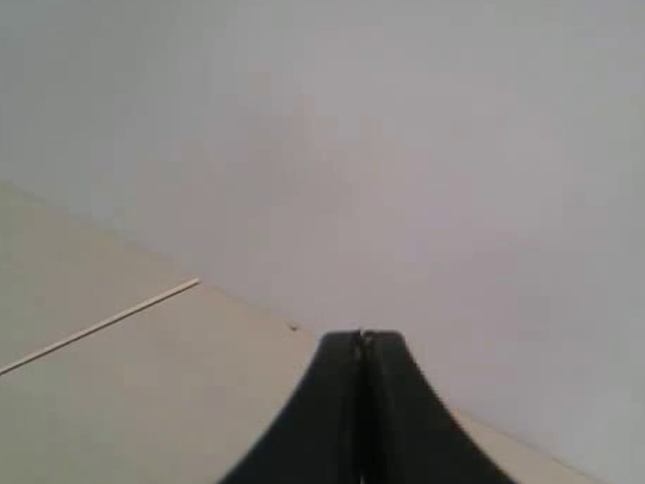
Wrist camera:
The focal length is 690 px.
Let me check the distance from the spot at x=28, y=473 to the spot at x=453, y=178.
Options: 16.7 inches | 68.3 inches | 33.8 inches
16.7 inches
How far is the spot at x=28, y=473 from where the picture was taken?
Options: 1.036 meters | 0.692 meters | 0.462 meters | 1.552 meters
0.462 meters
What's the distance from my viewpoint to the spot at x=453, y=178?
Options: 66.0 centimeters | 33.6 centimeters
66.0 centimeters
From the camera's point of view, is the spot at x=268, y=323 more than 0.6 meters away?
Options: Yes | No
Yes
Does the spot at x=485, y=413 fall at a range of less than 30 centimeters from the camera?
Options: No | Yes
No
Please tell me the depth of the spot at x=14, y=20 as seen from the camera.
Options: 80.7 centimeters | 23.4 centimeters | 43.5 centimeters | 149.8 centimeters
80.7 centimeters
